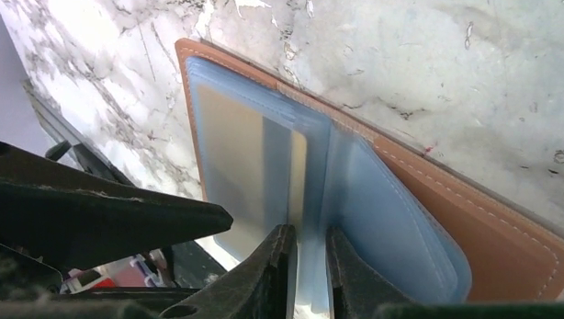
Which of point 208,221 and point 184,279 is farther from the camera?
point 184,279

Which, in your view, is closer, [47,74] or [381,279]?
[381,279]

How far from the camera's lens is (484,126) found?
0.09 metres

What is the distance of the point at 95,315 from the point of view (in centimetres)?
3.4

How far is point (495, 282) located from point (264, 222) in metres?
0.10

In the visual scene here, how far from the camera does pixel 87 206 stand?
0.451 feet

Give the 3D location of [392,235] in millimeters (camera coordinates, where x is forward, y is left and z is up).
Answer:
(120, -34, -24)

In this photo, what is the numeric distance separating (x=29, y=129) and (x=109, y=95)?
0.39 meters

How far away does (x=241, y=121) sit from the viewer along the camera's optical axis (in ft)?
0.50

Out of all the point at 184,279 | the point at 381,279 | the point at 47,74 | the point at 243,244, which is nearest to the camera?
the point at 381,279

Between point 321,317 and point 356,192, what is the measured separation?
0.09 m

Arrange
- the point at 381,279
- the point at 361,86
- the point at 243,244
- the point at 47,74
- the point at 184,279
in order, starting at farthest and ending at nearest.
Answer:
the point at 47,74 > the point at 184,279 > the point at 243,244 > the point at 361,86 > the point at 381,279

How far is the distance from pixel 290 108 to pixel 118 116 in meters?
0.21

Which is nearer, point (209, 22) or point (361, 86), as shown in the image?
point (361, 86)

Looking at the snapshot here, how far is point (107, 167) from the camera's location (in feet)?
1.37

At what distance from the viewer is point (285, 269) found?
0.12 metres

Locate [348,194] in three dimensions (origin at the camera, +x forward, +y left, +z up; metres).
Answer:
(0.131, -0.022, -0.012)

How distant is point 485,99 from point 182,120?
16.8cm

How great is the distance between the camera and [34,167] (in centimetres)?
13.7

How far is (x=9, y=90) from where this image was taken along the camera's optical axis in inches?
22.91

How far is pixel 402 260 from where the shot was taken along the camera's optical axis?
12.0 cm

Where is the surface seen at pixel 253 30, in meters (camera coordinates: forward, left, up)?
(0.142, 0.010, 0.044)

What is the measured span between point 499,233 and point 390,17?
60 millimetres
